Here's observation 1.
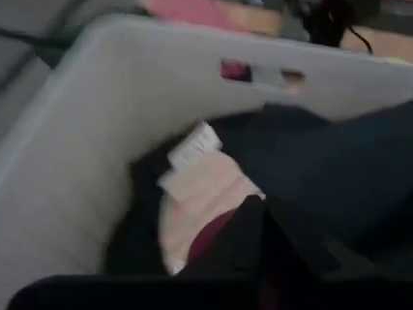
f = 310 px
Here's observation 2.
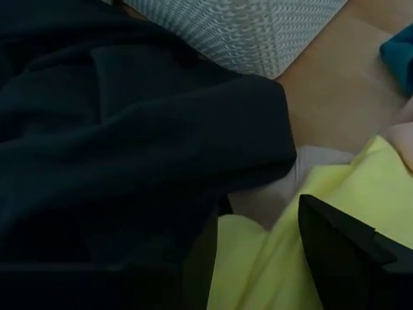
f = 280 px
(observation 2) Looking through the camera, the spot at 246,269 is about ten centimetres away.
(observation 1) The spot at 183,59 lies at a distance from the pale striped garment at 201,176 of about thirteen centimetres.
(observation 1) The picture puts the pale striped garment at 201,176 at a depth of twenty-three centimetres.
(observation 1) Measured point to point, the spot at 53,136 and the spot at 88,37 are nine centimetres apart.
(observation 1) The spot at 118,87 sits thirty-two centimetres from the camera.
